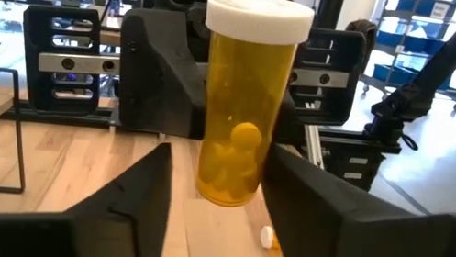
Query: you're the gripper. is the white cap at (259, 18) less than 10 cm from your fingertips?
Result: yes
